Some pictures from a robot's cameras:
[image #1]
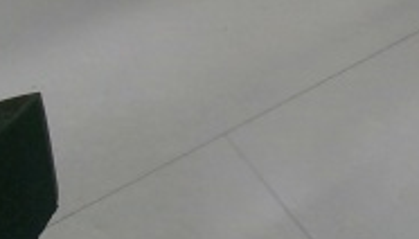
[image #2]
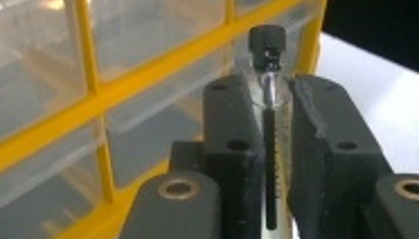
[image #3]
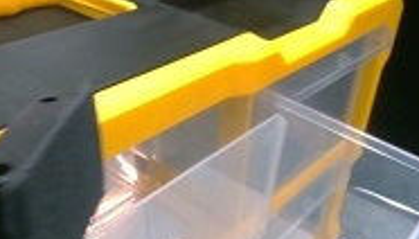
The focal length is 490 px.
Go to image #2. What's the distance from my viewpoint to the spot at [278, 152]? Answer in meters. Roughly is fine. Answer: About 0.11 m.
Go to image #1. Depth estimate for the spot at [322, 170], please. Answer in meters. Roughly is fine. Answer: About 0.17 m.
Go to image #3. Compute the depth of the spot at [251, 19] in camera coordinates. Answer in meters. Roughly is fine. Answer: About 0.24 m.
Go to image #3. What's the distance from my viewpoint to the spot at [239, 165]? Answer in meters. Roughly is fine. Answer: About 0.18 m.
